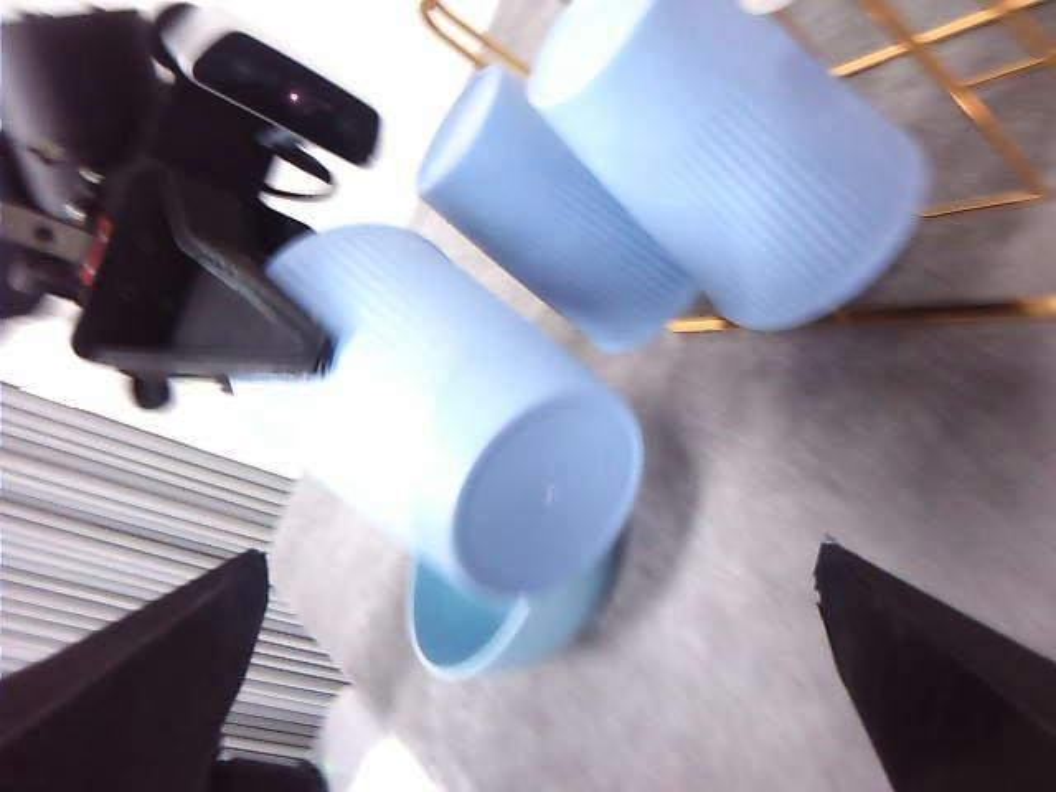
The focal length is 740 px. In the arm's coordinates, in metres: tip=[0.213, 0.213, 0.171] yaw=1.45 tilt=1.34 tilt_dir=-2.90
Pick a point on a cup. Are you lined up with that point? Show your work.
Cup: at (464, 447)
Spot straight below the gripper: (1036, 754)
Error right in the image ≈ -0.040 m
Error up in the image ≈ 0.056 m
Image right, in the arm's axes = (cos(yaw), sin(yaw)) = (cos(1.45), sin(1.45)) = (0.121, 0.993)
Image up, in the arm's axes = (-sin(yaw), cos(yaw)) = (-0.993, 0.121)
Move = error right · image right + error up · image up = -0.040 · (0.121, 0.993) + 0.056 · (-0.993, 0.121) = (-0.060, -0.033) m
Target = tip + move = (0.213, 0.213) + (-0.060, -0.033) = (0.153, 0.180) m
Distance to move = √((-0.060)² + (-0.033)²) = 0.068 m
Lined up (within 0.02 m)? 0.068 ≥ 0.02, so no
